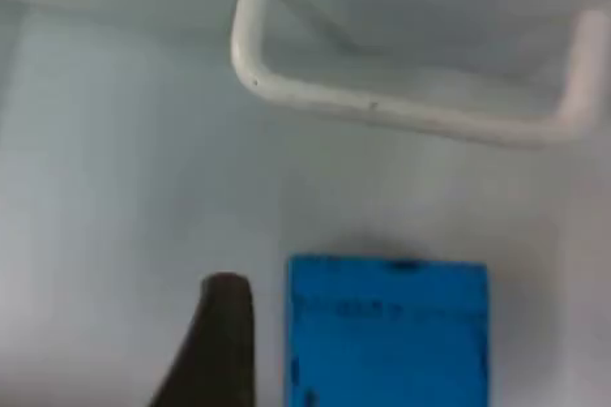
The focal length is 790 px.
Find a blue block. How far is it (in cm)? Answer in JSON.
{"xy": [384, 334], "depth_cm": 19.9}
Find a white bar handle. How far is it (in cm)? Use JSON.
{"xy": [579, 112], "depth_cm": 14.1}
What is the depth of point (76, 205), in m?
0.27
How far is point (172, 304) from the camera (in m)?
0.26
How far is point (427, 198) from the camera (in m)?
0.27
